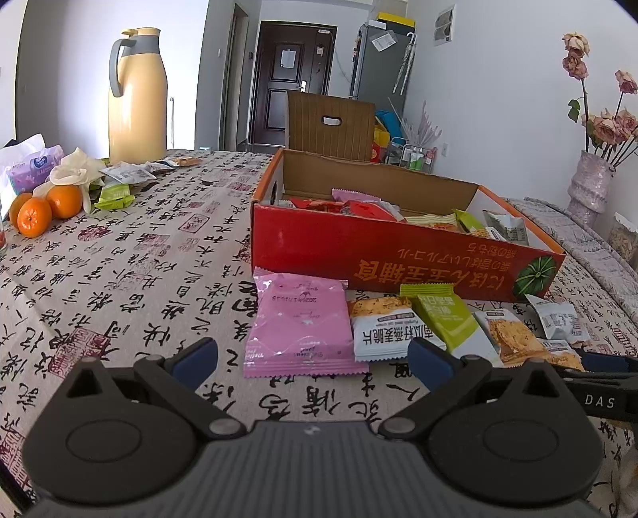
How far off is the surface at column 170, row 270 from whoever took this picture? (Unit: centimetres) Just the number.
24.3
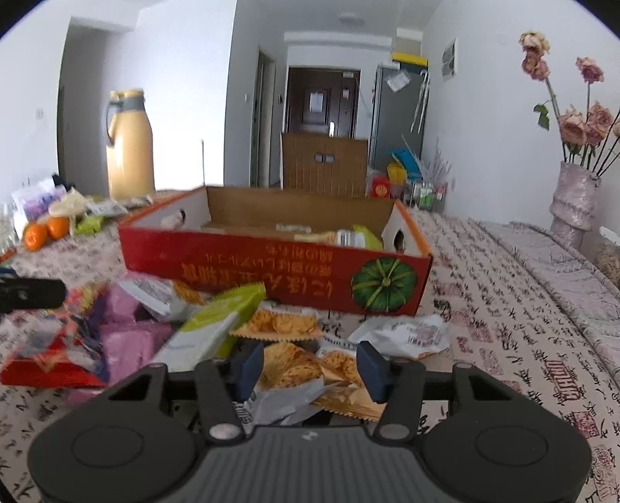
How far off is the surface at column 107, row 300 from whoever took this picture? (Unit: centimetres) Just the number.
21.4
